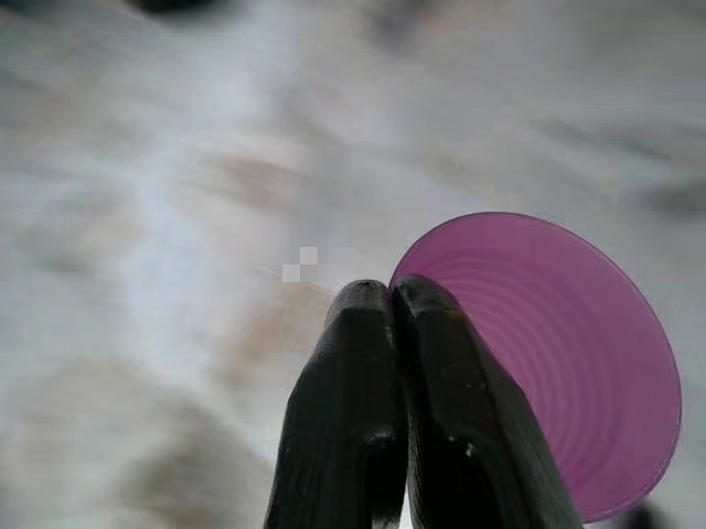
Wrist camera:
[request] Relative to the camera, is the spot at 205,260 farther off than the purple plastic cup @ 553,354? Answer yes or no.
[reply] yes
